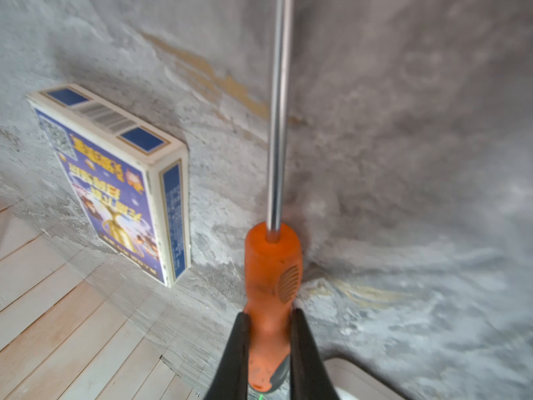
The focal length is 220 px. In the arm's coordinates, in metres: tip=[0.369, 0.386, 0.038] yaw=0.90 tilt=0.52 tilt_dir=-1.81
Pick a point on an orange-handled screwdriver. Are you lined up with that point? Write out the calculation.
Orange-handled screwdriver: pixel (272, 270)
Going straight down, the gripper lands at: (282, 284)
Offset right in the picture ≈ 0.003 m
Offset up in the picture ≈ 0.036 m
Picture right, in the arm's axes = (cos(yaw), sin(yaw)) = (cos(0.90), sin(0.90)) = (0.622, 0.783)
Picture up, in the arm's axes = (-sin(yaw), cos(yaw)) = (-0.783, 0.622)
Move = offset right · picture right + offset up · picture up = 0.003 · (0.622, 0.783) + 0.036 · (-0.783, 0.622) = (-0.026, 0.025) m
Target = tip + move = (0.369, 0.386) + (-0.026, 0.025) = (0.343, 0.411) m
Distance to move = √((-0.026)² + 0.025²) = 0.036 m
Lined up (within 0.02 m)? 0.036 ≥ 0.02, so no
